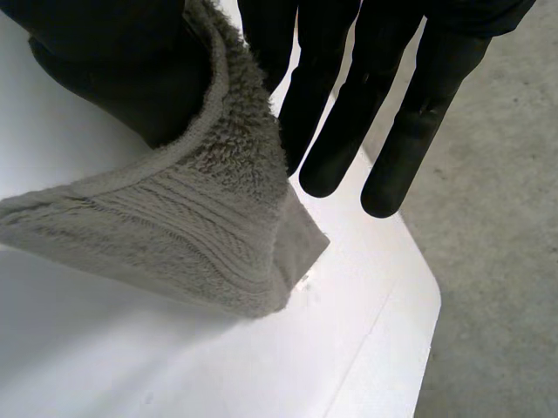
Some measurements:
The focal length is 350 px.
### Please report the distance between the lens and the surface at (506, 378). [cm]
70 centimetres.

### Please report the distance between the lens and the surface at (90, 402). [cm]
21 centimetres.

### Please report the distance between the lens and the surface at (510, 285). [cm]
64 centimetres.

